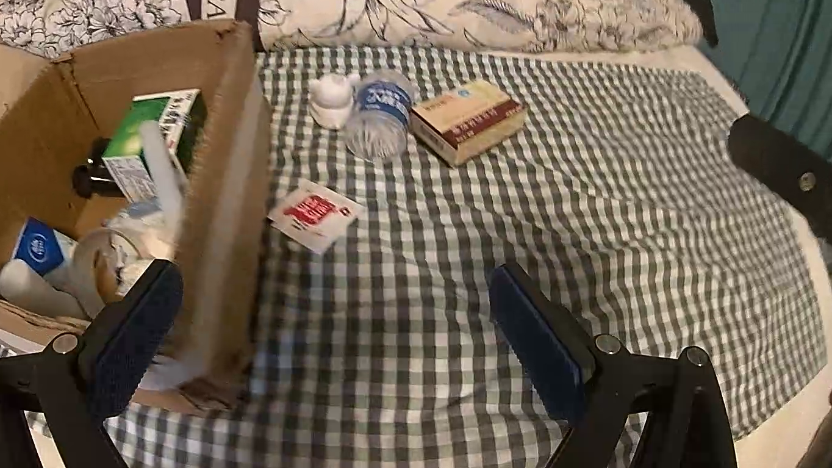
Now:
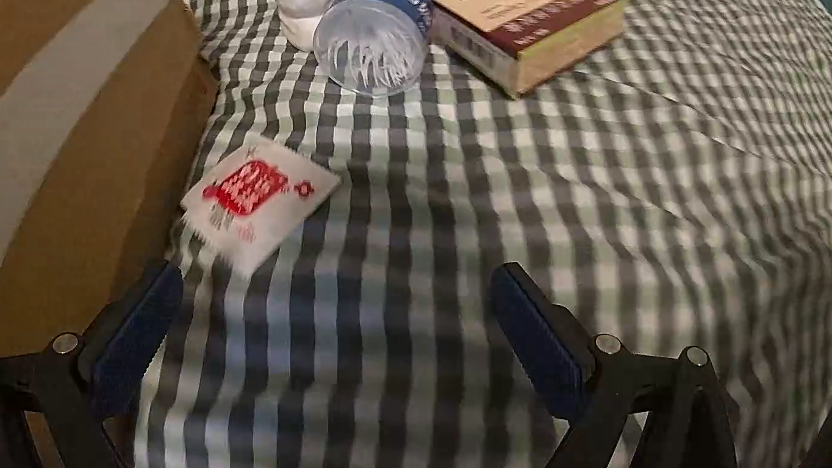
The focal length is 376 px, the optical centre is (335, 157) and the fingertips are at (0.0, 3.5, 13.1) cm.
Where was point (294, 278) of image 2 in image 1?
[347, 254]
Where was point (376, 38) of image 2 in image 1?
[376, 128]
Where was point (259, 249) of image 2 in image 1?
[326, 240]
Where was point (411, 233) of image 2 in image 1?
[401, 234]
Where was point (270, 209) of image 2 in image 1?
[328, 221]
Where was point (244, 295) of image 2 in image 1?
[321, 264]
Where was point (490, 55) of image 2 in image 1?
[441, 144]
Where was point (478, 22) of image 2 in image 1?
[436, 125]
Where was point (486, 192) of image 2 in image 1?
[438, 214]
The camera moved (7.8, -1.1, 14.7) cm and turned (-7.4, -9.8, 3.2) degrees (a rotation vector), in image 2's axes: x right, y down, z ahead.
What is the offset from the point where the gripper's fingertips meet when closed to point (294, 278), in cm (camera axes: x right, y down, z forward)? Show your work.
Match in image 1: (347, 254)
Lens distortion: small
Without the rotation = (347, 254) rotated by (7.4, 9.8, -3.2) degrees = (415, 202)
Shift in x = 415 − 294 = 121 px
Pixels from centre = 415 − 335 = 80 px
Depth = (focal length × move right − pixels from centre × move ahead) ÷ shift = (376 × 7.8 − 80 × 14.7) ÷ 121 = (2932.8 − 1176) ÷ 121 = 1756.8 ÷ 121 = 14.5 cm
Right of the camera ≈ -1.7 cm
Down from the camera ≈ 4.9 cm
Offset = (right, down, depth) − fingertips = (-1.7, 4.9, 14.5) − (0.0, 3.5, 13.1) = (-1.7, 1.4, 1.4) cm
Between the fingers? maybe
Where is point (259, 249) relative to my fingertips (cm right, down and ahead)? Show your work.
Match in image 1: (326, 240)
Lens distortion: small
Without the rotation = (326, 240) rotated by (7.4, 9.8, -3.2) degrees = (394, 189)
Shift in x = 394 − 259 = 135 px
Pixels from centre = 394 − 335 = 59 px
Depth = (focal length × move right − pixels from centre × move ahead) ÷ shift = (376 × 7.8 − 59 × 14.7) ÷ 135 = (2932.8 − 867.3) ÷ 135 = 2065.5 ÷ 135 = 15.3 cm
Right of the camera ≈ -3.2 cm
Down from the camera ≈ 3.9 cm
Offset = (right, down, depth) − fingertips = (-3.2, 3.9, 15.3) − (0.0, 3.5, 13.1) = (-3.2, 0.4, 2.2) cm
Between the fingers? no
